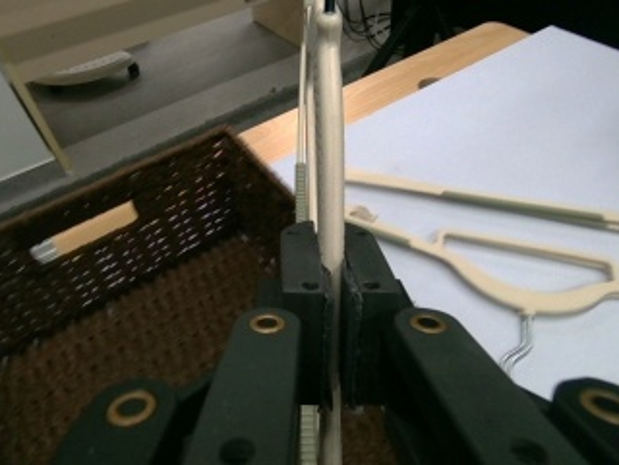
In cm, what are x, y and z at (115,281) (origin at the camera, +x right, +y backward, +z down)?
(-16.9, -35.2, 4.3)

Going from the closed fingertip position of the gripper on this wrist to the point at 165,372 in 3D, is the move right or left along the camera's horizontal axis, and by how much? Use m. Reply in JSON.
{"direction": "left", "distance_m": 0.114}

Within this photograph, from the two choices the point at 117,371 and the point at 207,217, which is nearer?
the point at 117,371

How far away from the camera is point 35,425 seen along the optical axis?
0.292m

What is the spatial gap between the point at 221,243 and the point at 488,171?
0.301 meters

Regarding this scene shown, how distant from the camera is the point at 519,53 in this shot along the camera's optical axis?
25.32 inches

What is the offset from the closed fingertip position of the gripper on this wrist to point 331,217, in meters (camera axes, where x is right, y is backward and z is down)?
(0.003, 0.026, -0.010)

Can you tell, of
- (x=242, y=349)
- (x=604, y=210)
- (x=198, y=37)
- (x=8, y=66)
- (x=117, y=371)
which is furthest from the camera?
(x=198, y=37)

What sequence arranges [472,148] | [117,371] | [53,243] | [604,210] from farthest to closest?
1. [472,148]
2. [604,210]
3. [53,243]
4. [117,371]

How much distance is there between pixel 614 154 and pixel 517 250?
20.4cm

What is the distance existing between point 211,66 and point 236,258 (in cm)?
164.8

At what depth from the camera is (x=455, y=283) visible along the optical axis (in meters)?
0.380

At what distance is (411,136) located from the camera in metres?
0.516

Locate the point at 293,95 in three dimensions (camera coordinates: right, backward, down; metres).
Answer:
(-0.068, -1.662, -0.540)

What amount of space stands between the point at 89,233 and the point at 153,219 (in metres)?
0.122

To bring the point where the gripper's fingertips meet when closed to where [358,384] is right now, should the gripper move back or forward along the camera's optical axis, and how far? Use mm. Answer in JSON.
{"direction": "back", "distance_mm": 31}

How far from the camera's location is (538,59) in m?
0.632

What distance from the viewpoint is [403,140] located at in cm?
51.1

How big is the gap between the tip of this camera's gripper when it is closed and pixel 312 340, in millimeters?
36

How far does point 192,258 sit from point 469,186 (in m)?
0.298

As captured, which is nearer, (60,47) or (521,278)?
(521,278)

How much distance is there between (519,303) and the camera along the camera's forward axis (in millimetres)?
363

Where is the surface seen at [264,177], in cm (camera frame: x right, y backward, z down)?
(-3.4, -30.6, -4.0)

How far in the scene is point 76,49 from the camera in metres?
1.207

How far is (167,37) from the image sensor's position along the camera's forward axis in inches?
78.31

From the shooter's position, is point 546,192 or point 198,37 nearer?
point 546,192

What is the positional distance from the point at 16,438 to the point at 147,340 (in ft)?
0.363
